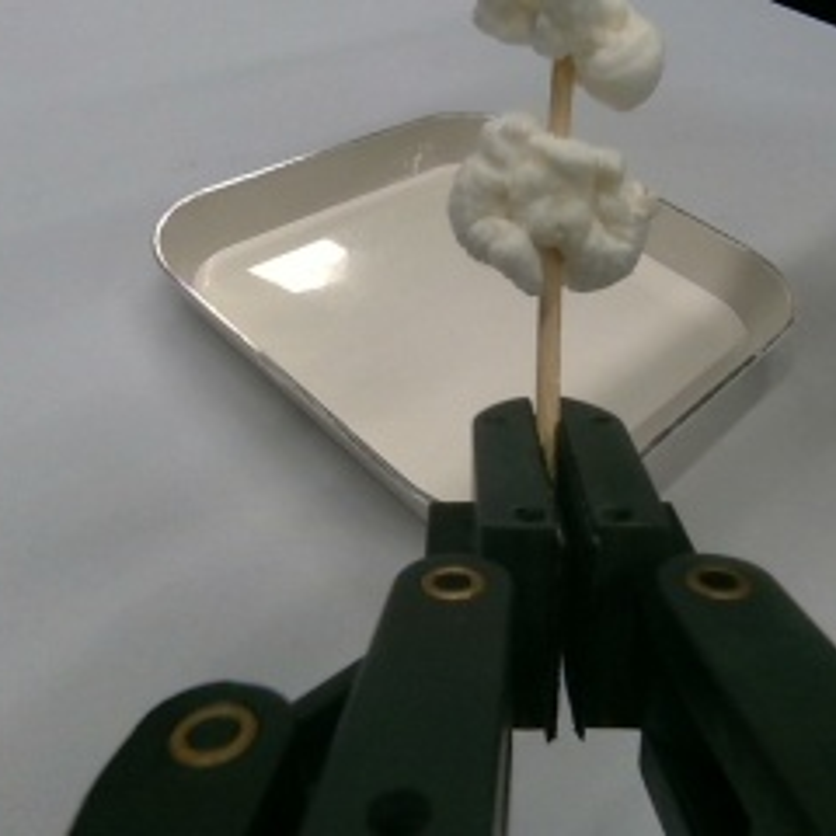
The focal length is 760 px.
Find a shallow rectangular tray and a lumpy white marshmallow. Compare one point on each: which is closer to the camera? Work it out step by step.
Shallow rectangular tray: pixel (311, 252), depth ≈ 23.7 cm
Lumpy white marshmallow: pixel (548, 196), depth ≈ 10.6 cm
Comparison: 10.6 < 23.7
Closer to the camera: lumpy white marshmallow
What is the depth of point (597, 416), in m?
0.10
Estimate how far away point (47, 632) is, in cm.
14.5
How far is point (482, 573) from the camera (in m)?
0.07
